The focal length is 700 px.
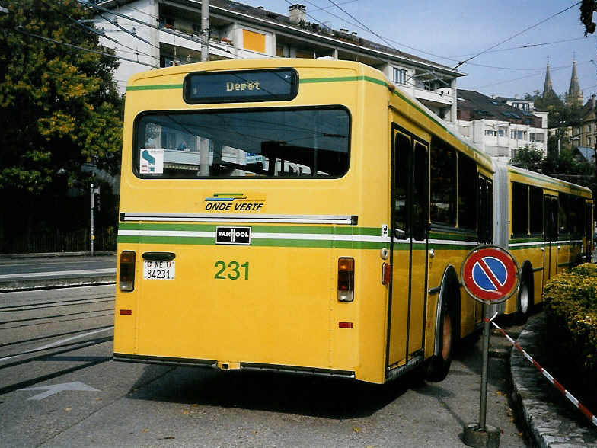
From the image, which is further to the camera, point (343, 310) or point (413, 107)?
point (413, 107)

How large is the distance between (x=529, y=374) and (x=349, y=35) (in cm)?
5728

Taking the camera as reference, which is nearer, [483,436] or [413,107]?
[483,436]

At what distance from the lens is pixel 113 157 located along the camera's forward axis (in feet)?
132

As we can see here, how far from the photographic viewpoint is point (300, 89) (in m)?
6.26

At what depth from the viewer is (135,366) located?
28.6 feet

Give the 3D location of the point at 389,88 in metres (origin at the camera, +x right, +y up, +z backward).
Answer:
(0.83, 1.23, -6.35)

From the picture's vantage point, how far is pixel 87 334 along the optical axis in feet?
37.0

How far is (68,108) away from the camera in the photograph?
1464 inches

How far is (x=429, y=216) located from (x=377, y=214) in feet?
5.98

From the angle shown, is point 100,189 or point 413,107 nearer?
point 413,107

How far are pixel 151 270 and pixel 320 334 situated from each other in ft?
5.74

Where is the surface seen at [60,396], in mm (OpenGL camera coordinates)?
(-2383, -1728, -7077)

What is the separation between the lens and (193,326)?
6.41m

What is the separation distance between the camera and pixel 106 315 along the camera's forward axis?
1407 centimetres

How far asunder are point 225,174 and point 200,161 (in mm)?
304

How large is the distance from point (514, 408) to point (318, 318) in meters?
2.51

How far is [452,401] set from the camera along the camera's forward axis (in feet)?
24.4

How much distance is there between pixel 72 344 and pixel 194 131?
5.09 metres

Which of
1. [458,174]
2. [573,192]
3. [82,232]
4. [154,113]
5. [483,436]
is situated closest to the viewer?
[483,436]

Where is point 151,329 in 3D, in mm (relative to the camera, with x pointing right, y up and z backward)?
(-1362, -980, -6547)

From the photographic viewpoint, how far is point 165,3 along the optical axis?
149 feet

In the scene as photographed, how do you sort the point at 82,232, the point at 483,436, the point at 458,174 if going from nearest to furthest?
the point at 483,436 < the point at 458,174 < the point at 82,232
